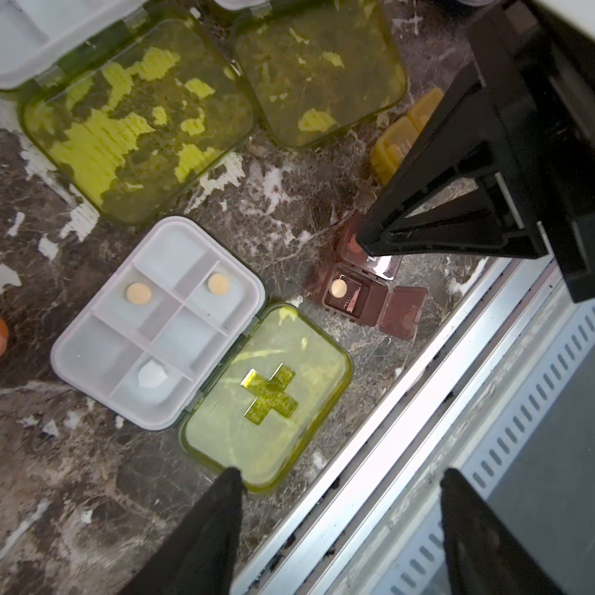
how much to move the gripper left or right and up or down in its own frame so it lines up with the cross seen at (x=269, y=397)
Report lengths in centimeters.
4.4 cm to the left, then 5.8 cm down.
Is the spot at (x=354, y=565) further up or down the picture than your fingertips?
Down.
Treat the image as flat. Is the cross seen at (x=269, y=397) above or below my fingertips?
Above.
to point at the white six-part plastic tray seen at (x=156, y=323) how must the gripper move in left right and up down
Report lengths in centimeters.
9.2 cm to the left, then 0.1 cm up.
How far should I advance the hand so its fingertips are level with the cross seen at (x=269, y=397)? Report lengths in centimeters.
Approx. 9.6 cm.
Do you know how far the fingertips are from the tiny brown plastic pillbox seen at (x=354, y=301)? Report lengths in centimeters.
Approx. 11.8 cm.
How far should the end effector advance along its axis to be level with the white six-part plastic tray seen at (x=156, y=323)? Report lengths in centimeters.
Approx. 8.2 cm.
